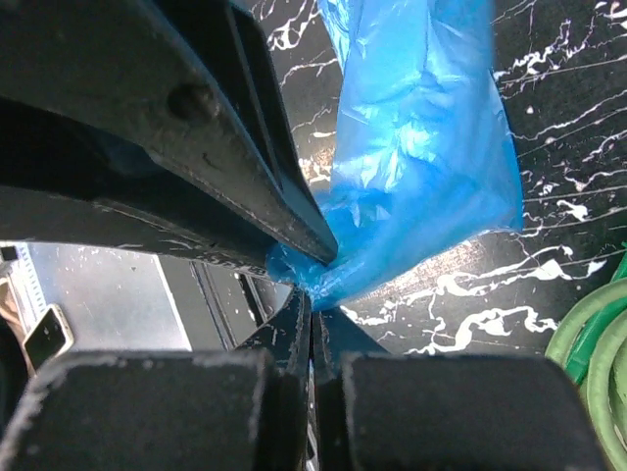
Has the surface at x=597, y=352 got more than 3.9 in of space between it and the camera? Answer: yep
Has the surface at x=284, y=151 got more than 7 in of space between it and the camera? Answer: nope
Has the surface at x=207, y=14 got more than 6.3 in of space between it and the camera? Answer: nope
